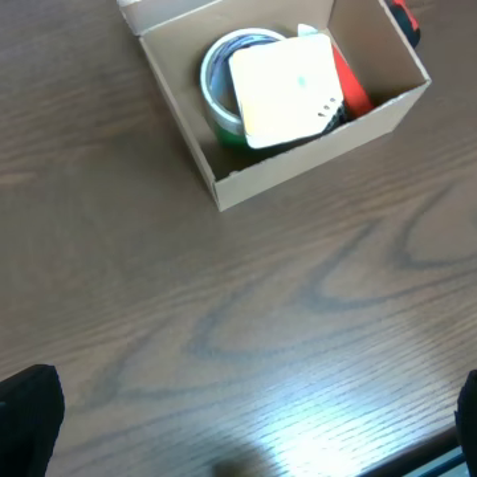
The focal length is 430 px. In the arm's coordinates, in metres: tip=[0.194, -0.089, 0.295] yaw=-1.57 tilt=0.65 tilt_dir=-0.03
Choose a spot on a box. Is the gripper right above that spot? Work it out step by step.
Box: at (176, 25)
Going straight down, the gripper lands at: (246, 338)
Offset right in the picture ≈ -0.061 m
Offset up in the picture ≈ 0.249 m
Picture right, in the arm's axes = (cos(yaw), sin(yaw)) = (cos(-1.57), sin(-1.57)) = (0.001, -1.000)
Picture up, in the arm's axes = (-sin(yaw), cos(yaw)) = (1.000, 0.001)
Move = offset right * picture right + offset up * picture up = -0.061 * (0.001, -1.000) + 0.249 * (1.000, 0.001) = (0.249, 0.061) m
New position = tip + move = (0.194, -0.089) + (0.249, 0.061) = (0.443, -0.028) m
Distance to move = sqrt(0.249^2 + 0.061^2) = 0.256 m
Lined up (within 0.02 m)? 0.256 >= 0.02, so no
